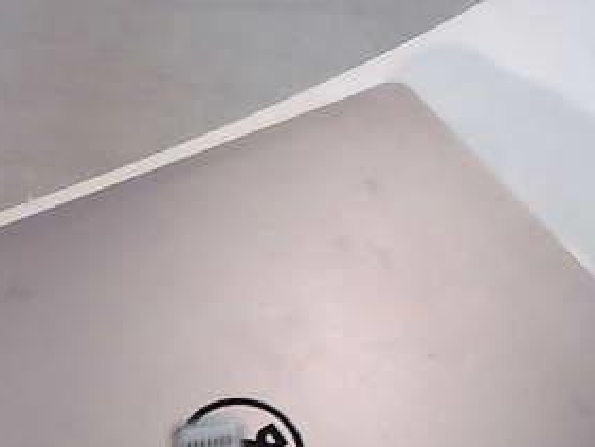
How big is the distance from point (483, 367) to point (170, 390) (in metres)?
0.110

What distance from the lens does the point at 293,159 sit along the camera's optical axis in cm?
37.9

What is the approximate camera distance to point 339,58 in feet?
5.026

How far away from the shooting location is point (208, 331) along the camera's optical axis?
1.047 ft

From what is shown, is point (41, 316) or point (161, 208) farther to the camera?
point (161, 208)

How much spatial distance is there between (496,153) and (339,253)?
4.57 inches

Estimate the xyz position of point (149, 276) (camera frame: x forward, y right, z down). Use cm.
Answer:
(32.9, -5.1, 1.8)

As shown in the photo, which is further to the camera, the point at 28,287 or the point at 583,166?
the point at 583,166

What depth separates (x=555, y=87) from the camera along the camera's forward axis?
0.471m

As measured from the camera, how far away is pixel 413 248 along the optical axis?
361 mm

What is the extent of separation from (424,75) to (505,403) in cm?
18.7

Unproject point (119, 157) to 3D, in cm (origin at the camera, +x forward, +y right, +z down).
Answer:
(131.2, -23.8, -8.6)

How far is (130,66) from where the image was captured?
4.695 feet

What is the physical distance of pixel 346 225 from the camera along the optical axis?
1.189ft

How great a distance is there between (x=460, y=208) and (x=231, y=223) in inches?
3.65

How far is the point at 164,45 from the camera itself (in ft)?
4.829

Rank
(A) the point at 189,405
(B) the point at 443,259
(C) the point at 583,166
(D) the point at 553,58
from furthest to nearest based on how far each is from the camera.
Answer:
(D) the point at 553,58, (C) the point at 583,166, (B) the point at 443,259, (A) the point at 189,405

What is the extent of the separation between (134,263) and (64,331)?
0.036m

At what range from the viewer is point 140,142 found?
1337mm

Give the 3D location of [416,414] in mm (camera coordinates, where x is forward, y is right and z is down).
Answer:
(314, 39, 63)

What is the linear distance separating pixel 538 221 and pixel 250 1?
49.49 inches

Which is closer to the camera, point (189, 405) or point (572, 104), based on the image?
point (189, 405)

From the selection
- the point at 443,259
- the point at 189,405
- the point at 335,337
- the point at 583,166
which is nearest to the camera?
the point at 189,405
